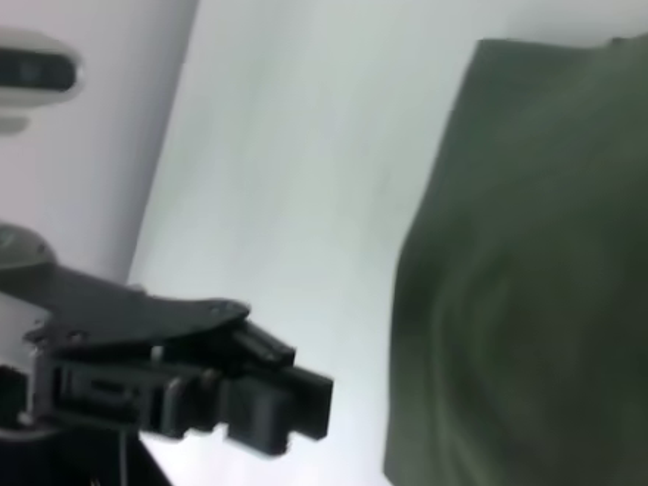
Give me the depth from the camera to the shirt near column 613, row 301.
About 0.32 metres from the camera.
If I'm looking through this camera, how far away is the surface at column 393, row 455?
I'd estimate 0.39 metres.
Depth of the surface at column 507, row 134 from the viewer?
It's 0.38 metres away.
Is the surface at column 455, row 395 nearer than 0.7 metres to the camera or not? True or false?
true
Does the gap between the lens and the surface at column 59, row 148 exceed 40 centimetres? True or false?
true
